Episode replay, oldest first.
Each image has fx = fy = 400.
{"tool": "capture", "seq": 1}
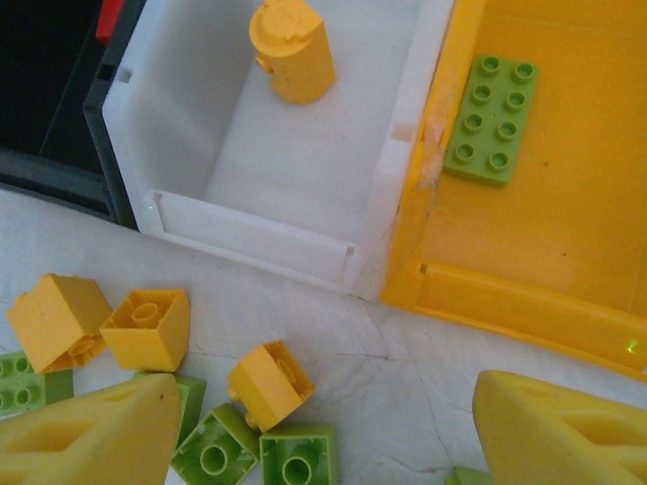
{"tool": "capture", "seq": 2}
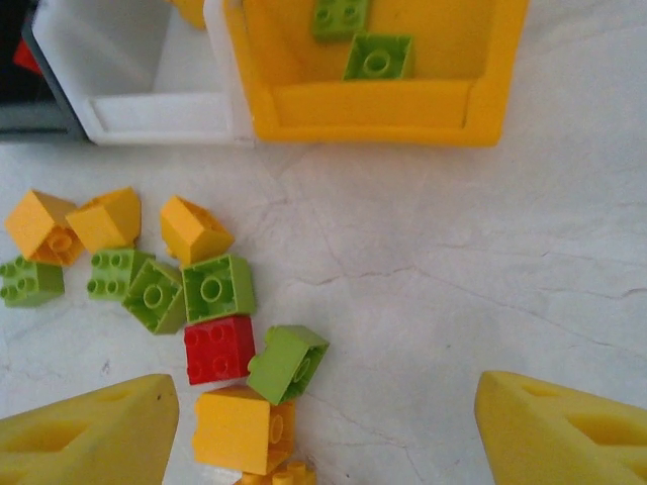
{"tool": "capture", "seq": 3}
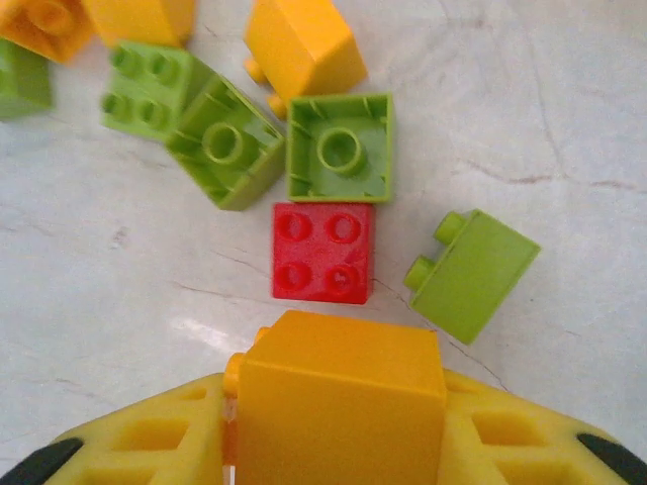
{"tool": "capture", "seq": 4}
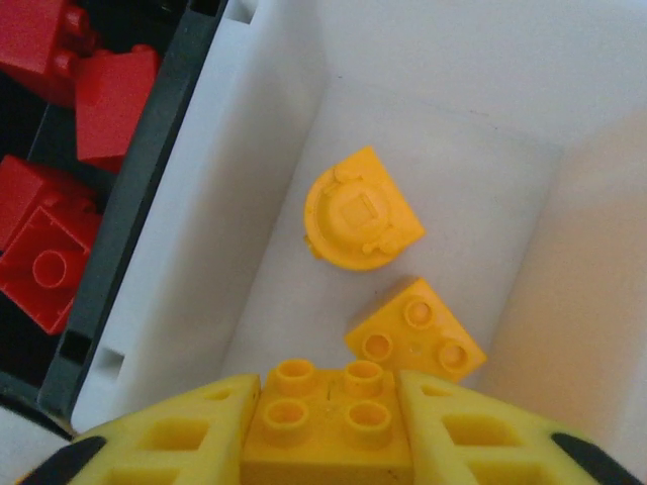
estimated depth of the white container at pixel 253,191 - 4.9 inches
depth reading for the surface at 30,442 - 7.0 inches
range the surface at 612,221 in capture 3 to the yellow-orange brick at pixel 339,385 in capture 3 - 4.3 inches
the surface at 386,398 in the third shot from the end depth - 7.7 inches
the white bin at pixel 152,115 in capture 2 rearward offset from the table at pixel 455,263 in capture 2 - 1.2 inches
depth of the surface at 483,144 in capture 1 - 7.5 inches
